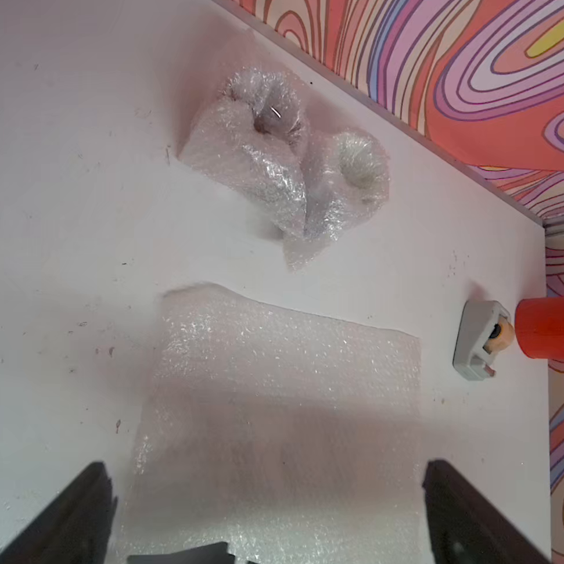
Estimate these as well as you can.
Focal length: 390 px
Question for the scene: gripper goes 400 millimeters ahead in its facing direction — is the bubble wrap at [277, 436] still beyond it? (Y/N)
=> N
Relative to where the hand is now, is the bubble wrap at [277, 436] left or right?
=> right
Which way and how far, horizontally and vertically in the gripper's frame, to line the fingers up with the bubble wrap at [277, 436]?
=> 15 millimeters to the right, then 267 millimeters down
